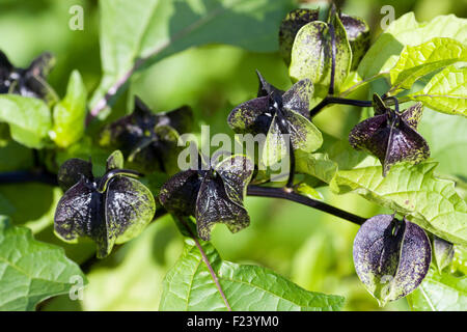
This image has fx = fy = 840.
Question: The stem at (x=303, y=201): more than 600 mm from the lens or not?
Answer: no

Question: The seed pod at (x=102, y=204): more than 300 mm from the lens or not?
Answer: no

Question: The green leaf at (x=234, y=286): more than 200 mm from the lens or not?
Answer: yes

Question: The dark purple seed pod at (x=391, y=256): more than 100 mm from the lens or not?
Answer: yes

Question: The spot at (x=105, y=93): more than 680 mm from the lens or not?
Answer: no

